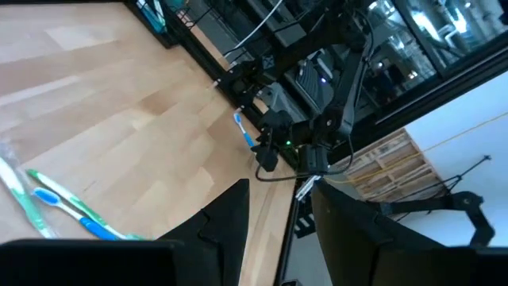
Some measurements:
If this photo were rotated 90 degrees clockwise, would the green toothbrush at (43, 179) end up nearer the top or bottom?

top

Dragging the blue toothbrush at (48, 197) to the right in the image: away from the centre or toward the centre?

toward the centre

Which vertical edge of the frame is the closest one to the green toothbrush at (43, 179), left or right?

left

